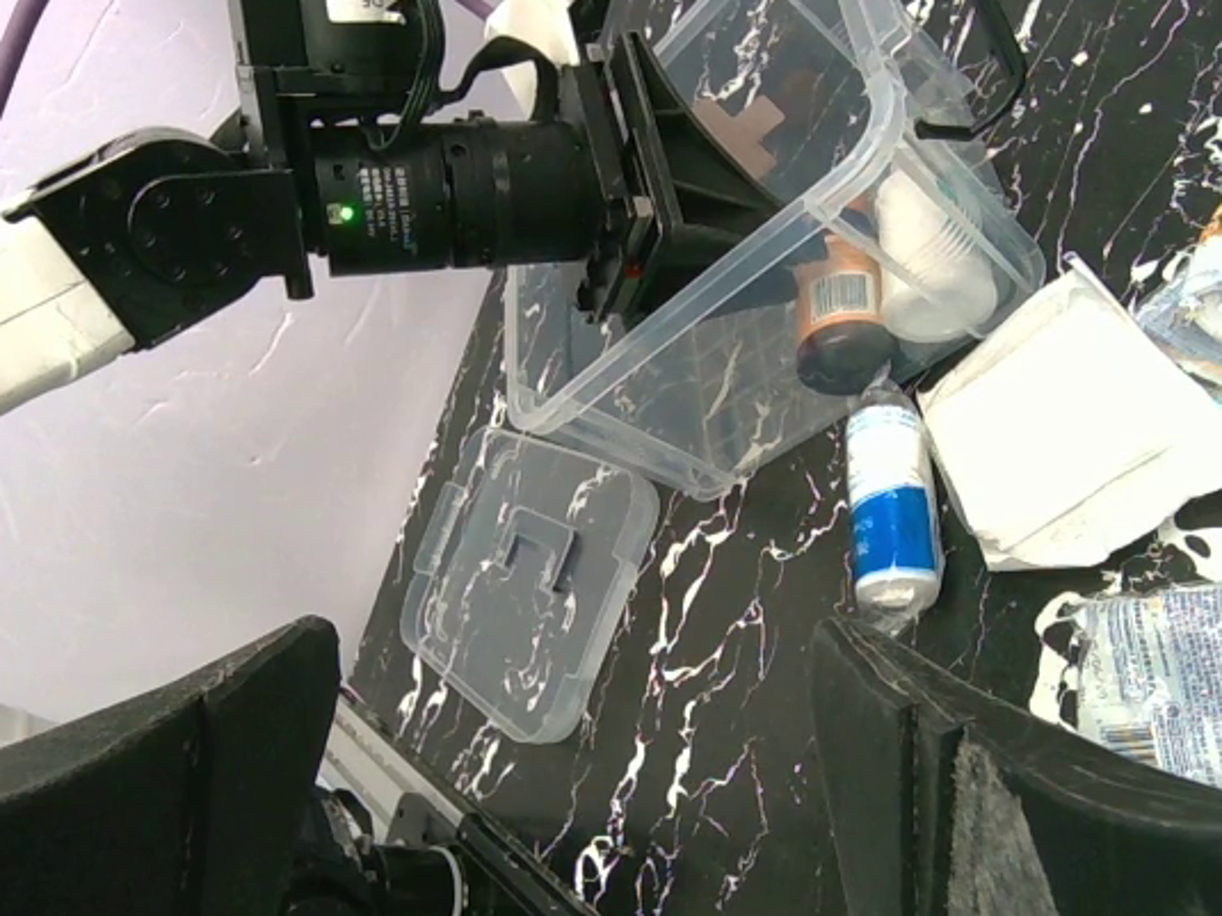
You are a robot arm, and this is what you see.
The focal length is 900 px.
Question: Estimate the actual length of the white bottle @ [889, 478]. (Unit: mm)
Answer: 104

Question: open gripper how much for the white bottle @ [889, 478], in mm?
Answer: 32

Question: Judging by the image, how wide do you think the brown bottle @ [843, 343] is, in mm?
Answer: 32

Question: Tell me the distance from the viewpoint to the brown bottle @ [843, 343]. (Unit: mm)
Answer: 377

